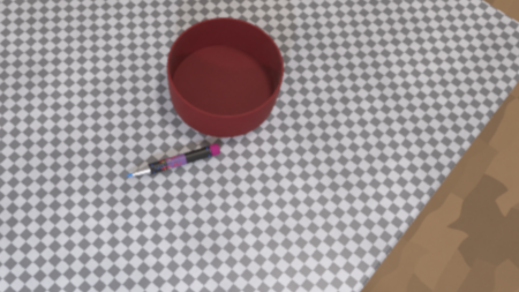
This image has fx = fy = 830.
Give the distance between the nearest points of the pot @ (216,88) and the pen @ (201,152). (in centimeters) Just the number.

1

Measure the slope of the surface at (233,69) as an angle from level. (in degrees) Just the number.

0

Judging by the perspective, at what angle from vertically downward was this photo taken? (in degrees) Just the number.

27

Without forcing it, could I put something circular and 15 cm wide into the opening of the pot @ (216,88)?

no

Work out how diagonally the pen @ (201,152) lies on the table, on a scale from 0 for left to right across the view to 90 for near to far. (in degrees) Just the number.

21

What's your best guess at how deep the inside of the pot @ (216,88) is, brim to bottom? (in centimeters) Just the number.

4

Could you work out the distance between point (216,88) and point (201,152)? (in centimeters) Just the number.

8

